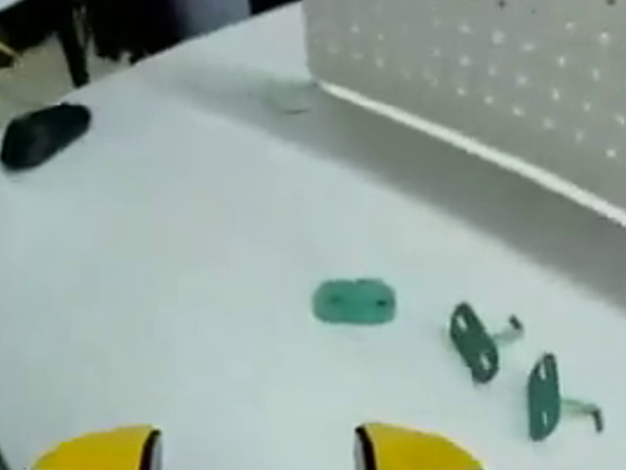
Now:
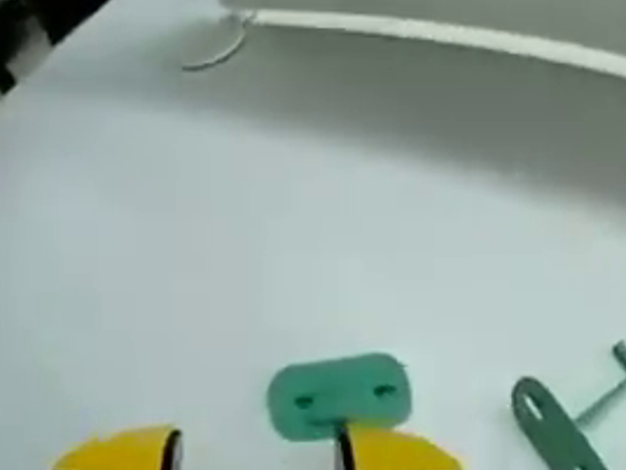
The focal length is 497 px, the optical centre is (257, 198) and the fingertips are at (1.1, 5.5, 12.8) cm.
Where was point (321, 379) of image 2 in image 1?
[346, 290]
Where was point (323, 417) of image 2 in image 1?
[345, 309]
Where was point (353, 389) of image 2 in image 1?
[364, 299]
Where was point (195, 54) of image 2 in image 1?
[282, 101]
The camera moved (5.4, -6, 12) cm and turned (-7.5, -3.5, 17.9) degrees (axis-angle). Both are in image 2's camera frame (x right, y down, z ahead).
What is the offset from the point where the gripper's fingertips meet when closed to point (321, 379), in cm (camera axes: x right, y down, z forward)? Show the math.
Match in image 1: (346, 290)
Lens distortion: small
Corrected for the turn = (346, 290) rotated by (7.5, 3.5, -17.9) degrees = (390, 189)
Parallax in y = 189 - 379 = -190 px
Pixels from centre = 189 - 198 = -9 px
Depth = (focal length · move down - pixels from centre · move ahead) / parallax = (497 · (-6) - (-9) · 12) / (-190) = (-2982 - (-108)) / (-190) = -2874 / (-190) = 15.1 cm
Right of the camera ≈ 2.1 cm
Down from the camera ≈ 5.8 cm
Offset = (right, down, depth) - fingertips = (2.1, 5.8, 15.1) - (1.1, 5.5, 12.8) = (1.0, 0.3, 2.3) cm
Between the fingers? no
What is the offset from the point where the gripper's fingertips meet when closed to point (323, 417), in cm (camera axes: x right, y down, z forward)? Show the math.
Match in image 1: (345, 309)
Lens distortion: noticeable, but triangulation still works here
Corrected for the turn = (345, 309) rotated by (7.5, 3.5, -17.9) degrees = (394, 208)
Parallax in y = 208 - 417 = -209 px
Pixels from centre = 208 - 198 = 10 px
Depth = (focal length · move down - pixels from centre · move ahead) / parallax = (497 · (-6) - 10 · 12) / (-209) = (-2982 - 120) / (-209) = -3102 / (-209) = 14.8 cm
Right of the camera ≈ 2.1 cm
Down from the camera ≈ 7.0 cm
Offset = (right, down, depth) - fingertips = (2.1, 7.0, 14.8) - (1.1, 5.5, 12.8) = (1.0, 1.5, 2.0) cm
Between the fingers? no
